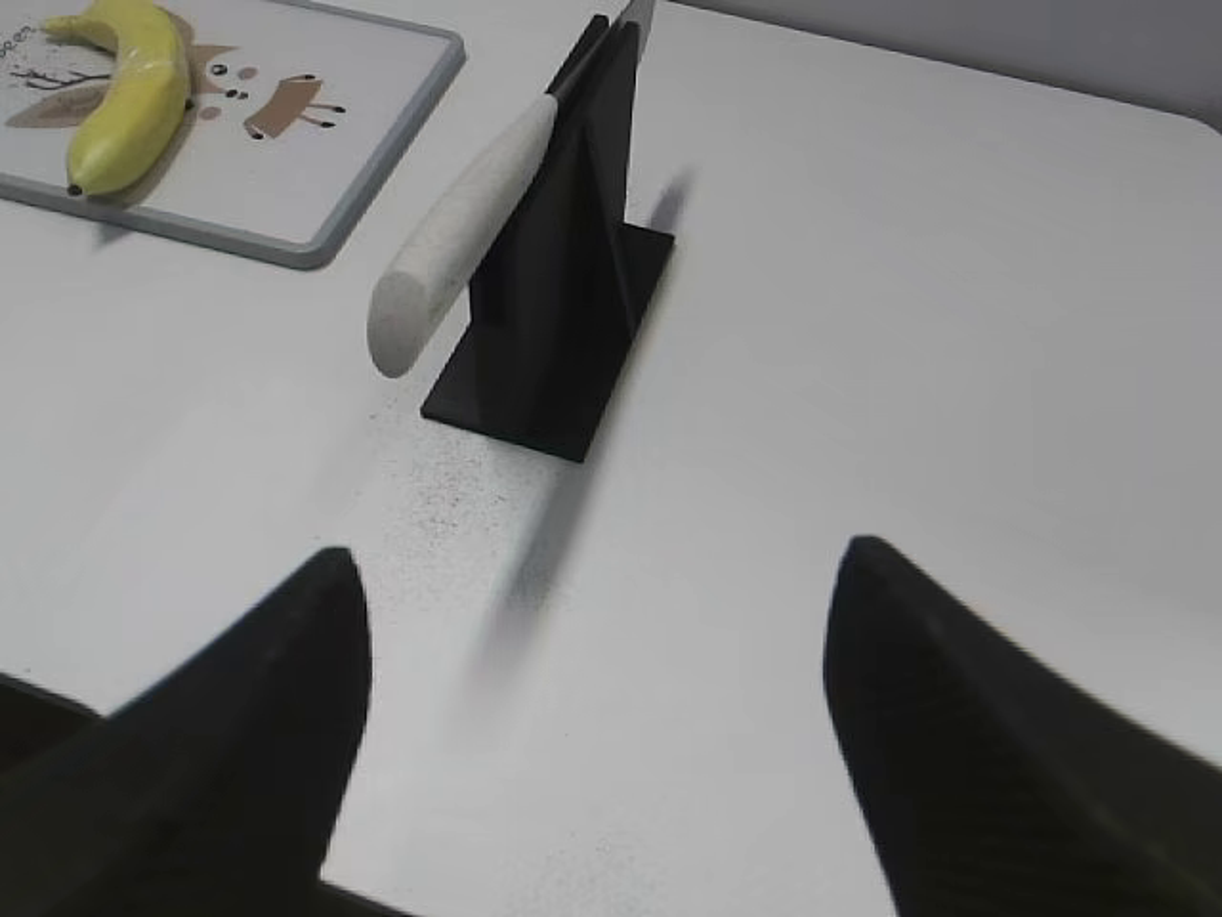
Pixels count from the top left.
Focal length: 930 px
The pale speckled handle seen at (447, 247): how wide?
approximately 0.021m
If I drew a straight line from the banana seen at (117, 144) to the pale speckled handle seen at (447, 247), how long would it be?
approximately 0.294m
